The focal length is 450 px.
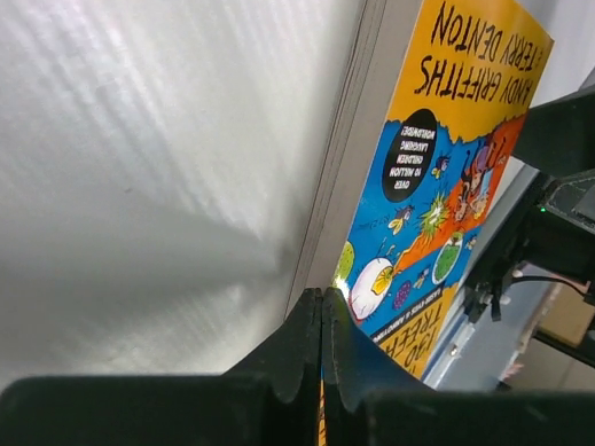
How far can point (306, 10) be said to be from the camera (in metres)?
0.116

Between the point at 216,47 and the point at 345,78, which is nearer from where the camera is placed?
the point at 216,47

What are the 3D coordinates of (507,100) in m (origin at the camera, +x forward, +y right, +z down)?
(0.195, 0.092, -0.054)

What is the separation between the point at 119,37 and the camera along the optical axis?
8.5 centimetres

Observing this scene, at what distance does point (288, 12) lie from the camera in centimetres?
11.2

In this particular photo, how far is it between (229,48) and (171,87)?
0.056ft

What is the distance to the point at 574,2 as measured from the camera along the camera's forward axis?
27.1cm

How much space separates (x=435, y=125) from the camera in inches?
5.99

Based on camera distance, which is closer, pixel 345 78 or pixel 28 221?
pixel 28 221

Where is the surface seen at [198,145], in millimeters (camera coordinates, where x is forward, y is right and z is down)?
(107, -23, -18)

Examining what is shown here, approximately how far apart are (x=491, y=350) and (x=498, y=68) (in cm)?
47.5

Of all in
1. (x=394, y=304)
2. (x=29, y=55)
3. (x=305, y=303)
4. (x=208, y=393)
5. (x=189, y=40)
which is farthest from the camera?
(x=394, y=304)

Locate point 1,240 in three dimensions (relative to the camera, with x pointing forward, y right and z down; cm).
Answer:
(8.3, -5.4, 0.3)

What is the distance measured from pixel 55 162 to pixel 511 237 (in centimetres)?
35.4

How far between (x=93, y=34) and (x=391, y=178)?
0.306ft

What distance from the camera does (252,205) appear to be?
129 millimetres

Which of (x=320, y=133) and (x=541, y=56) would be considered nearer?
(x=320, y=133)

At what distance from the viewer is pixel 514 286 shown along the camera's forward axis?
500mm

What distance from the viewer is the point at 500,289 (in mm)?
377

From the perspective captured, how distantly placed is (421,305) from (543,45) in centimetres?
13.4

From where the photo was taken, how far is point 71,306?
0.323 feet

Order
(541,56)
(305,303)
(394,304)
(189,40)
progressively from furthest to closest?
(541,56), (394,304), (305,303), (189,40)

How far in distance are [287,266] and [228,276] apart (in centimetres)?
2.6
